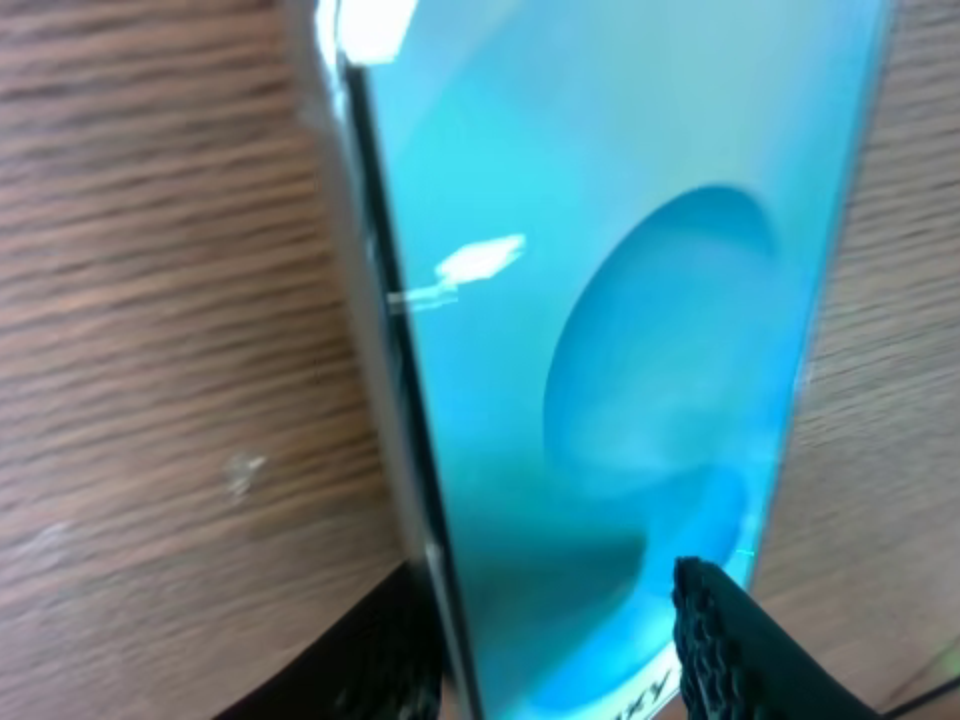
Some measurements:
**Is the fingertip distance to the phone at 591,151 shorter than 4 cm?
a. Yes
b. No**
b.

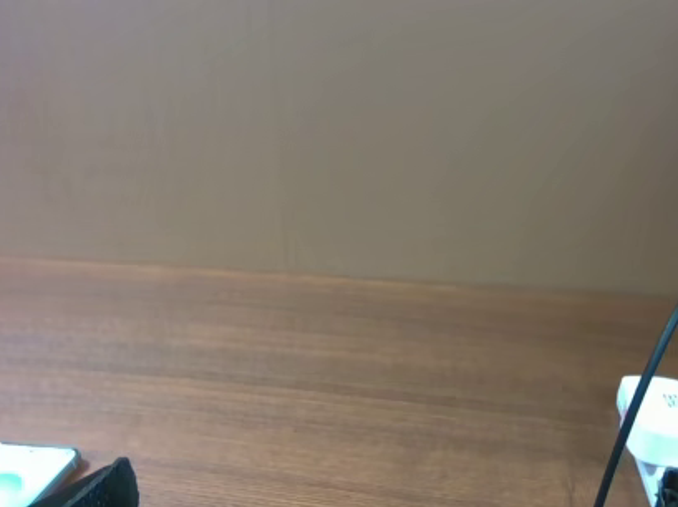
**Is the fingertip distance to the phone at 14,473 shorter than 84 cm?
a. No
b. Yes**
b.

